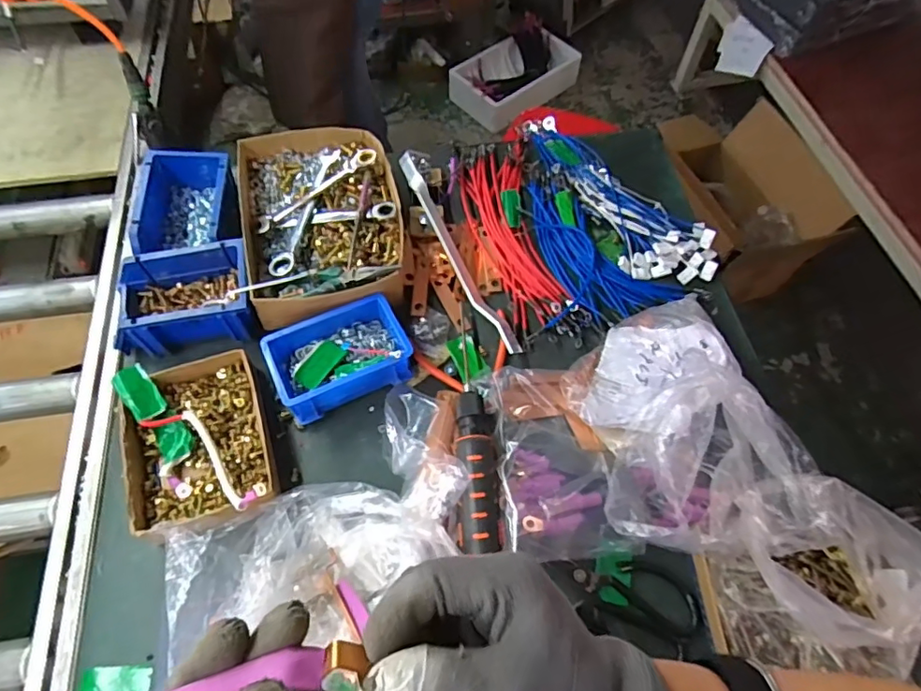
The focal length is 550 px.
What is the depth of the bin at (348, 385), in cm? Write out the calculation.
Edges: (275, 386), (404, 330)
True size across the line of sight ≈ 16.1 cm
Apparent size = sqrt((404 - 275)^2 + (386 - 330)^2) = 141 px
Distance from the camera = focal length * true size / apparent size = 550 * 16.1 / 141 = 62.8 cm
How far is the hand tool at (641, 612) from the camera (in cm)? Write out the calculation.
Edges: (573, 578), (702, 620)
True size across the line of sight ≈ 13.3 cm
Apparent size = sqrt((702 - 573)^2 + (620 - 578)^2) = 136 px
Distance from the camera = focal length * true size / apparent size = 550 * 13.3 / 136 = 53.8 cm
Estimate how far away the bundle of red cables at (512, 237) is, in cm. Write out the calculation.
Edges: (482, 145), (541, 331)
True size across the line of sight ≈ 26.6 cm
Apparent size = sqrt((541 - 482)^2 + (331 - 145)^2) = 195 px
Distance from the camera = focal length * true size / apparent size = 550 * 26.6 / 195 = 75.0 cm
